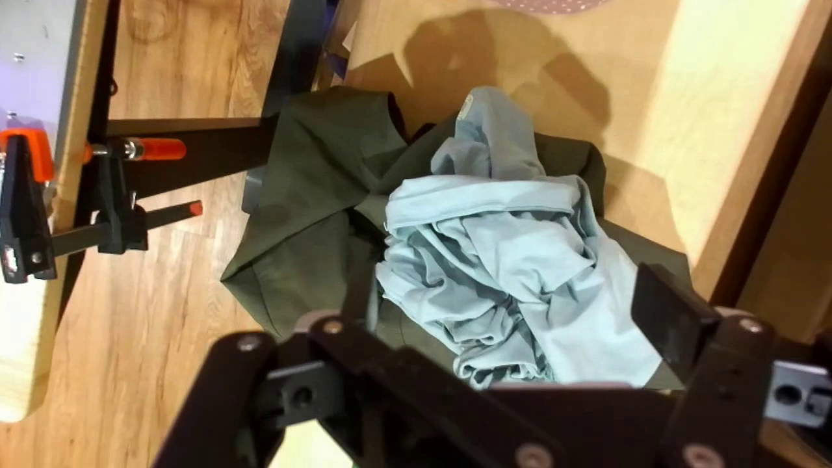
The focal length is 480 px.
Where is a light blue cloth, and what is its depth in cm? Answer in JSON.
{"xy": [504, 270], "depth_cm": 35.2}
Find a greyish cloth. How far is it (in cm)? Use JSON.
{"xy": [342, 160], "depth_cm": 56.3}
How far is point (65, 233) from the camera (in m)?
0.362
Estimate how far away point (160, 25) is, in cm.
100.7
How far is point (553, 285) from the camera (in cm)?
36.1
